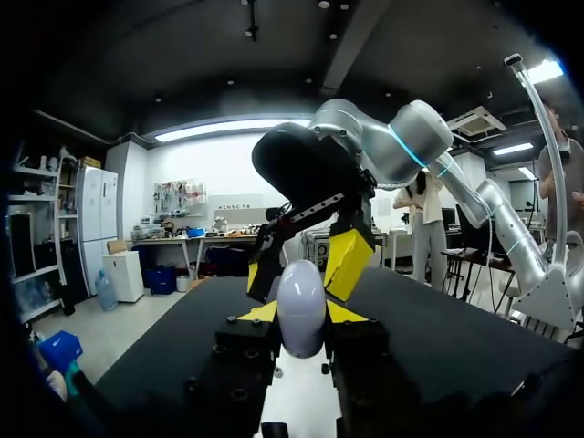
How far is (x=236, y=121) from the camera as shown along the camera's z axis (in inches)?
96.75

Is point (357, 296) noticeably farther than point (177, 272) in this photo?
No

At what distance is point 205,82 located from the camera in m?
2.089

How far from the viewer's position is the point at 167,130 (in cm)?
235.5

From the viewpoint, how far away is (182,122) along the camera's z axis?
251.2cm

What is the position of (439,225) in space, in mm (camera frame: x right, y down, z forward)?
(1227, -37, 1460)

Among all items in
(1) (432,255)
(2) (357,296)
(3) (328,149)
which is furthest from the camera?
(1) (432,255)

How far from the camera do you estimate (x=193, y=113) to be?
2521mm

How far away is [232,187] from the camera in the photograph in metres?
2.982

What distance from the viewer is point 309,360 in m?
0.223

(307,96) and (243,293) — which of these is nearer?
(243,293)

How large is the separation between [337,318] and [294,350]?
0.031 metres

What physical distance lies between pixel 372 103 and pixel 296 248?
2986 mm

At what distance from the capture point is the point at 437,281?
59.18 inches

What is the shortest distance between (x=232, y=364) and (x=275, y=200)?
3.087 metres

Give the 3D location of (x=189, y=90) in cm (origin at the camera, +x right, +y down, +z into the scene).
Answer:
(-193.0, -231.4, 212.8)

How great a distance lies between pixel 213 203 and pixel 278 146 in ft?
10.374

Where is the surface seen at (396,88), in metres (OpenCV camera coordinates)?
(1.602, -2.484, 2.433)

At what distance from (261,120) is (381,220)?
2418mm

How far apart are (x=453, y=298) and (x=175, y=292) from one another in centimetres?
290.6

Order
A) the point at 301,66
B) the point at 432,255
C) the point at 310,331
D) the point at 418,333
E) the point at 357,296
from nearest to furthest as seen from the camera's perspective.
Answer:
the point at 310,331 → the point at 418,333 → the point at 357,296 → the point at 432,255 → the point at 301,66

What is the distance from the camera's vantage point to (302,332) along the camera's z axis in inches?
3.56

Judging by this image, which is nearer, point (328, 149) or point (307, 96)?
point (328, 149)
